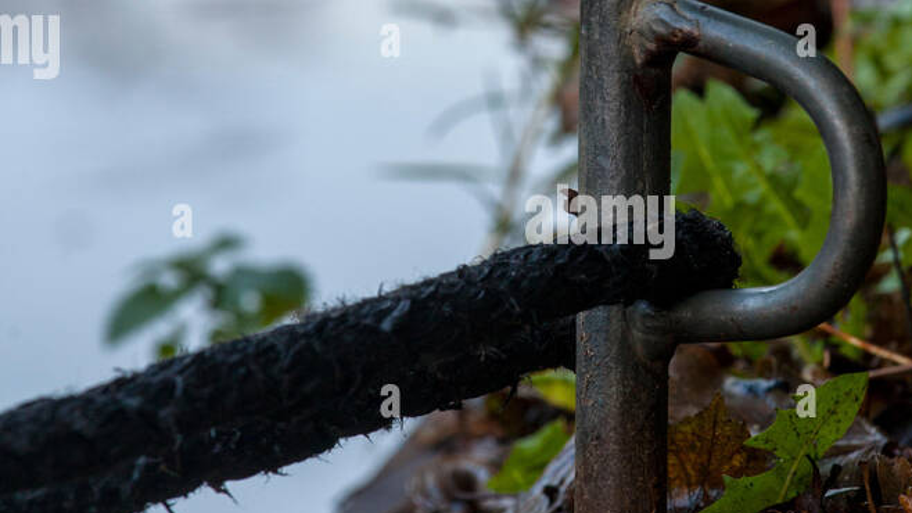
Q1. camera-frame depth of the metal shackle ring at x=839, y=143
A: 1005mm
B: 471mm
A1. B

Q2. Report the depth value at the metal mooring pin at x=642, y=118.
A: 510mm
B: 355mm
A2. A

